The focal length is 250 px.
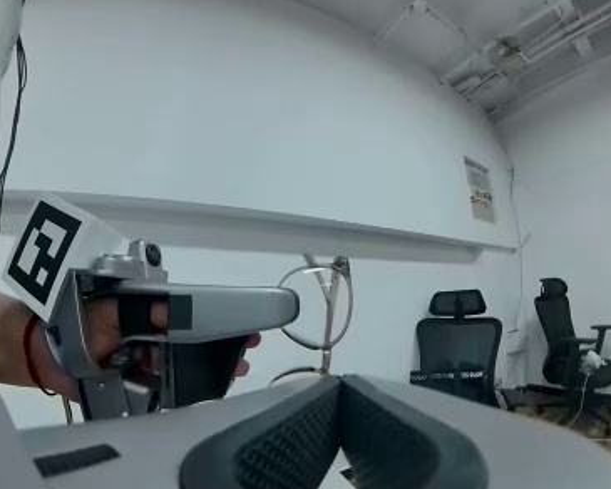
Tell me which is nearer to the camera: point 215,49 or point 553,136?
point 215,49

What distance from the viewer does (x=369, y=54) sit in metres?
1.606

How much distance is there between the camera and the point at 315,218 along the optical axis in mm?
1180

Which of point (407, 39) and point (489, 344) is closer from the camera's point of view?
point (489, 344)

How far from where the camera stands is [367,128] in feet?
4.655

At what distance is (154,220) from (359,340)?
115.5 cm

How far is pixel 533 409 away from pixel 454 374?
4.582 feet

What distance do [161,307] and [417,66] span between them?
2611 mm

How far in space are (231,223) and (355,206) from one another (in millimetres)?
614

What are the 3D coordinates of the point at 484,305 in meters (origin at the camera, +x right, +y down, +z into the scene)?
(1.039, 0.358, 1.226)

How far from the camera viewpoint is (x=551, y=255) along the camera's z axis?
1.730 m

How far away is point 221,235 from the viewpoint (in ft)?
3.716

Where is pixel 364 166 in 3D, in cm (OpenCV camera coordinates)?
(31.8, -43.6, 134.5)

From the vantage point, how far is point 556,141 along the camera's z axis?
1689 millimetres

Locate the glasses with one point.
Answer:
[315, 310]

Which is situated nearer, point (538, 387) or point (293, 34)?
point (293, 34)

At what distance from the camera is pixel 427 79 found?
1.879 metres

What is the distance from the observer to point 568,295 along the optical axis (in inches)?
60.71
